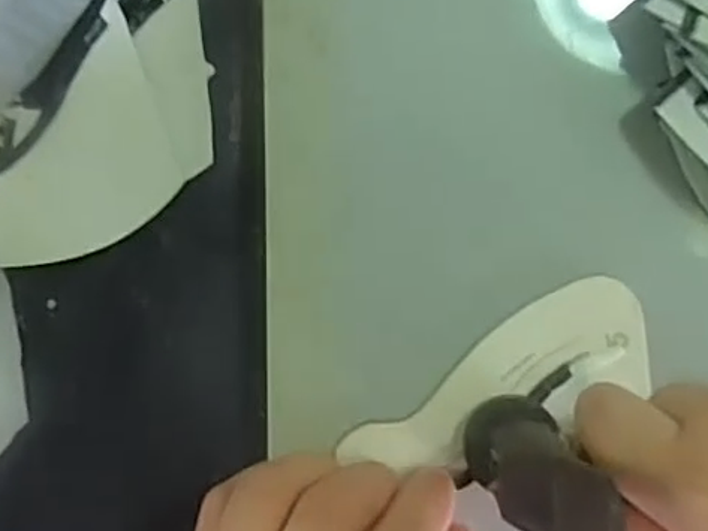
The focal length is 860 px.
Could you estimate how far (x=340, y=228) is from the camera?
0.297 meters

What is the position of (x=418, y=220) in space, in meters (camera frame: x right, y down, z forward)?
(0.021, -0.017, 0.301)

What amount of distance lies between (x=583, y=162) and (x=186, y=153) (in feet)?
0.454

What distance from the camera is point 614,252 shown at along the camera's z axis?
309mm

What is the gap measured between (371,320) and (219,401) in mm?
61

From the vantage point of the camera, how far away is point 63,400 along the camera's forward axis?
0.304 meters

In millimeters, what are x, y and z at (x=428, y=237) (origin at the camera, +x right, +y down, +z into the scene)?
(25, -11, 301)

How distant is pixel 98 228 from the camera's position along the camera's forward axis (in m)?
0.293

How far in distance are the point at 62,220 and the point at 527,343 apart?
0.162 metres

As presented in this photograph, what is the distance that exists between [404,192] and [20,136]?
0.135 metres

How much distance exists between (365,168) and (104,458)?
0.137 metres

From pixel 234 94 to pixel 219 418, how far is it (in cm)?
11.5

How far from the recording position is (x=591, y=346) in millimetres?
299

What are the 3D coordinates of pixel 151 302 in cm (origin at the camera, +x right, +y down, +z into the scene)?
(-7.2, 1.2, 30.3)

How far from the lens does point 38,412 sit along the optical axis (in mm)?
302

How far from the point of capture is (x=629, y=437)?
0.787 ft

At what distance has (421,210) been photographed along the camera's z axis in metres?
0.301

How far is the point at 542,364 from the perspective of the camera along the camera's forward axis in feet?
0.979
